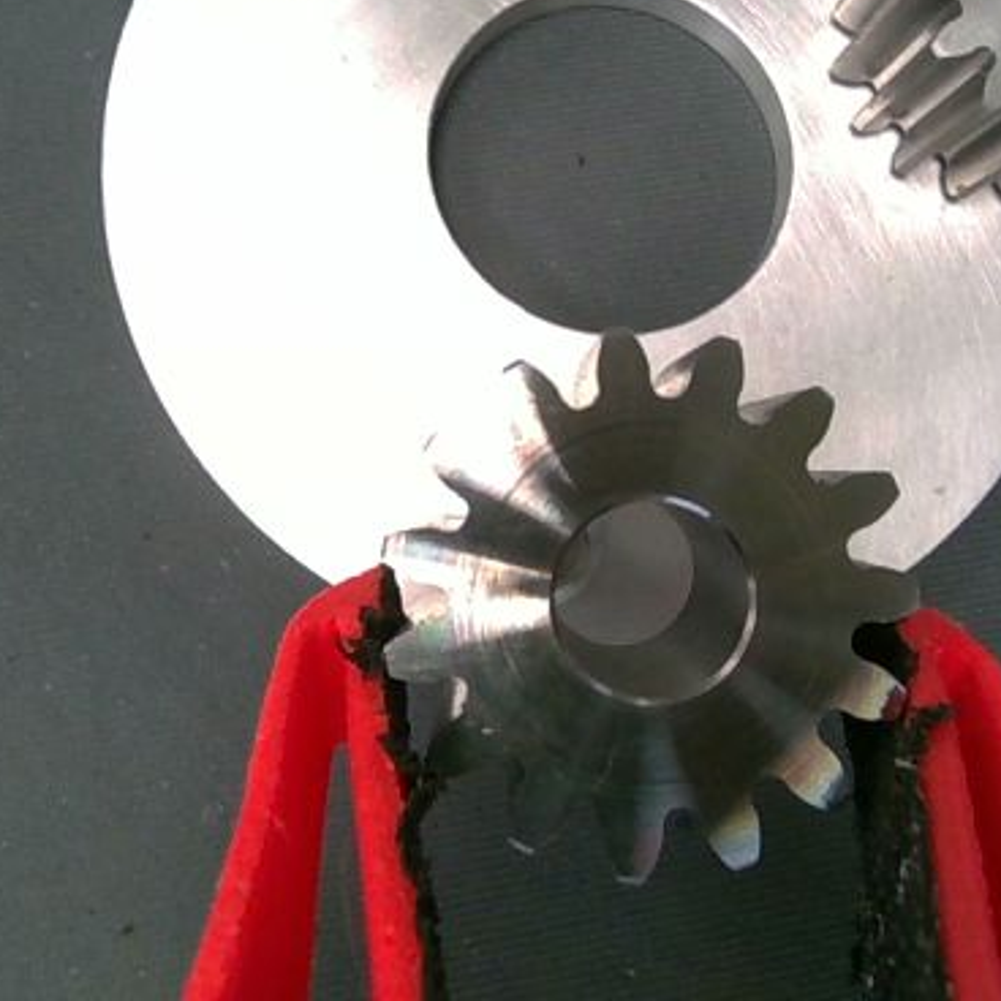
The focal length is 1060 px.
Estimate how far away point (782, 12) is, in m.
0.14
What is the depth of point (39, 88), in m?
0.14
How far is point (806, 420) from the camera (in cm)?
8.4
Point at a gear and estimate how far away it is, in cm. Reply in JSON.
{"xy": [646, 673], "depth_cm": 8.0}
